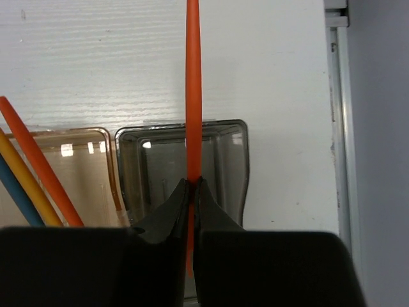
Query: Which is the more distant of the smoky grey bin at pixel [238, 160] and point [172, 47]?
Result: point [172, 47]
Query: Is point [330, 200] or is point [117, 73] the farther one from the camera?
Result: point [330, 200]
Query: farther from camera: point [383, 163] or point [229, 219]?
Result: point [383, 163]
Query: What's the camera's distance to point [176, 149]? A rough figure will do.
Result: 213 millimetres
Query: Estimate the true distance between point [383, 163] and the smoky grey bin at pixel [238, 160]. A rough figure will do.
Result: 171 millimetres
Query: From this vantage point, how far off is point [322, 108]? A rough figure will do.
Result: 232 millimetres
